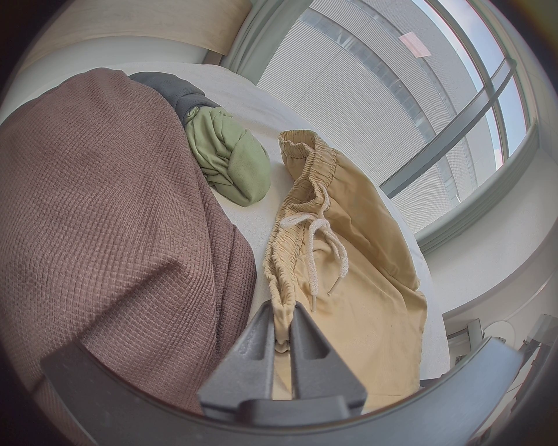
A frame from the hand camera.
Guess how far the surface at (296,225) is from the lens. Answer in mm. It's 141 millimeters away.
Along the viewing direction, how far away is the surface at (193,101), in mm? Estimated at 118 millimeters.
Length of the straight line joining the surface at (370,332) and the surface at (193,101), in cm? About 34.1 centimeters apart.
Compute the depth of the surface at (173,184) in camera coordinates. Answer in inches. Approximately 3.3 inches.
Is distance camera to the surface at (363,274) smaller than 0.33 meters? Yes.
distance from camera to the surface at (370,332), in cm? It's roughly 14.7 centimeters from the lens.
